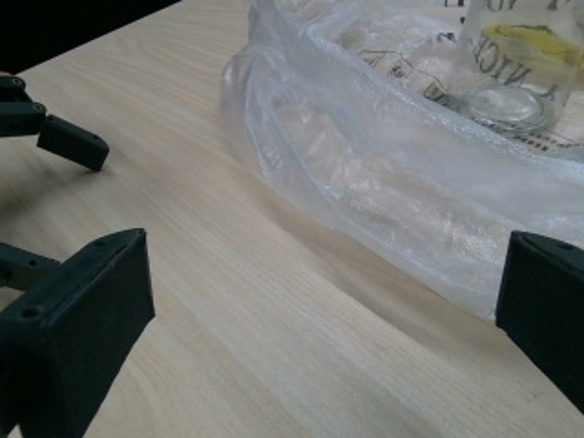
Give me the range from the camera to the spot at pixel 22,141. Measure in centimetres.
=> 30.8 cm
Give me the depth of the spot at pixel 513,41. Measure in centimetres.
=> 20.3 cm
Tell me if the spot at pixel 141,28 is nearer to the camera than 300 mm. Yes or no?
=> No
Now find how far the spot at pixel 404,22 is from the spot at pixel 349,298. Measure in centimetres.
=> 26.1 cm
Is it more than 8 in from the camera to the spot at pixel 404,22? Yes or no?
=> Yes
